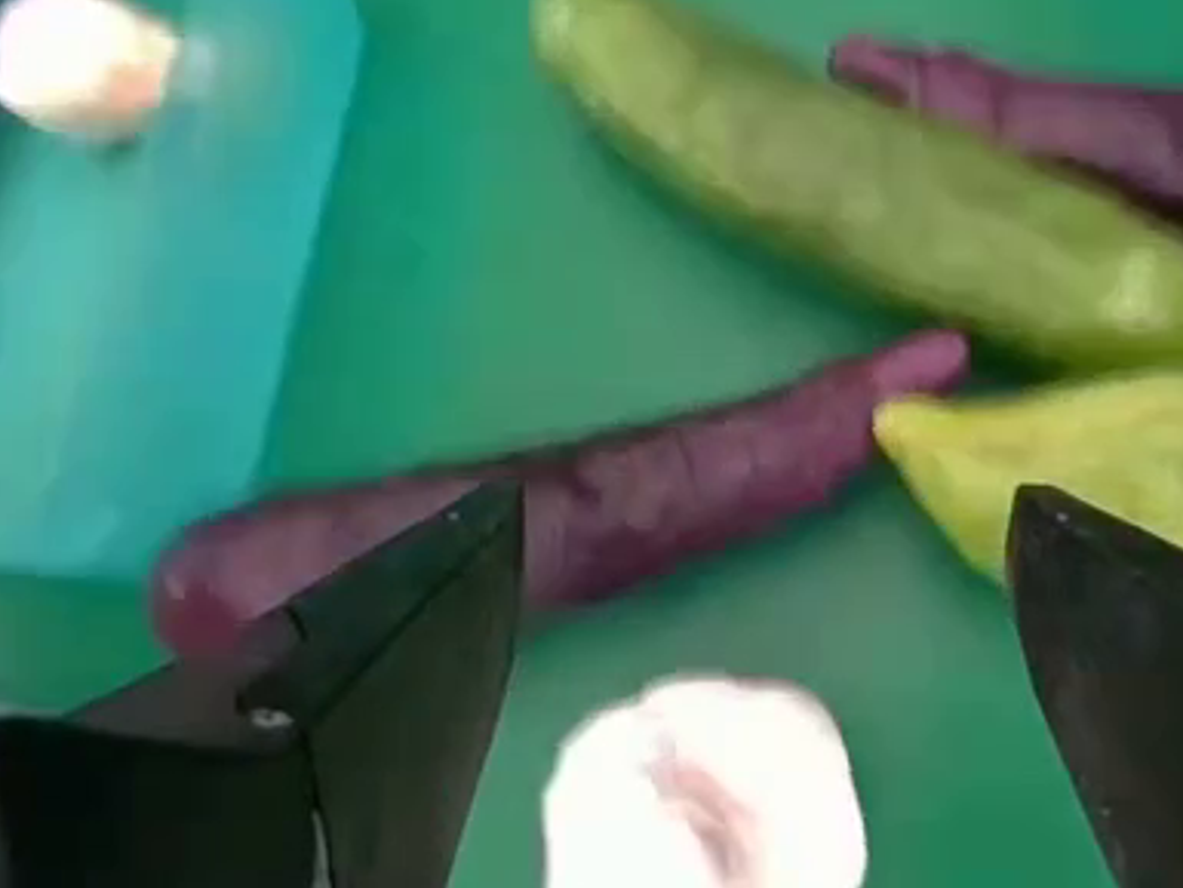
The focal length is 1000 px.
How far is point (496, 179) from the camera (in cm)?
25.8
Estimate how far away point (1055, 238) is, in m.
0.181
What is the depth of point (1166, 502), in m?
0.157
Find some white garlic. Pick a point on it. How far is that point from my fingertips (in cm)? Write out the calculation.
Where the fingertips would meet: pixel (777, 525), depth ≈ 11.0 cm
White garlic: pixel (702, 778), depth ≈ 16.4 cm
Forward = object depth - fingertip depth = 16.4 - 11.0 = 5.4 cm
Right of the fingertips ≈ -0.7 cm
Down from the fingertips ≈ 5.2 cm
Total distance = √(forward² + right² + down²) = √(5.4² + (-0.7)² + 5.2²) = 7.5 cm
